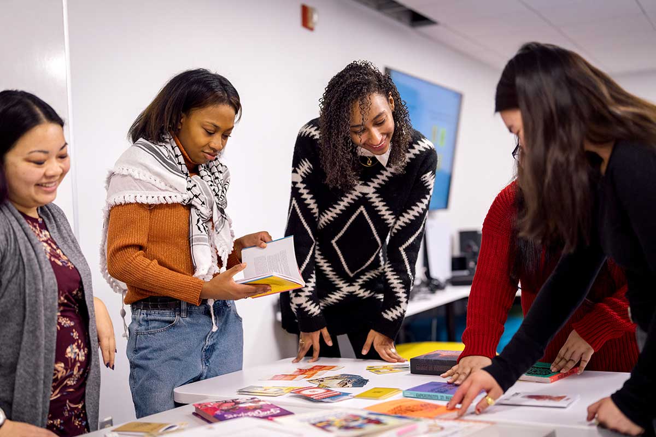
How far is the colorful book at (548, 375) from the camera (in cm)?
159.4
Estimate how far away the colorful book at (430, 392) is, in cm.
145.5
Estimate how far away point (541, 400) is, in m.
1.379
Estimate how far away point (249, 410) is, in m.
1.337
